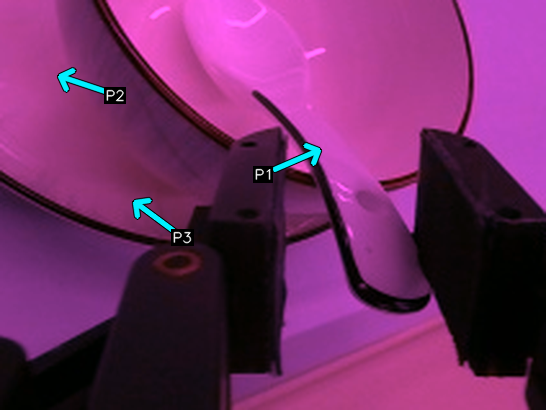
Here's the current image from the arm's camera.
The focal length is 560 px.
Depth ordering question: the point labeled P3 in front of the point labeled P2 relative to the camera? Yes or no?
Yes
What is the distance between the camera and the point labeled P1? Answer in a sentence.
The camera is 0.103 m from the point labeled P1.
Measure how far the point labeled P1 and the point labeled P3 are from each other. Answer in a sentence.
They're about 0.061 m apart.
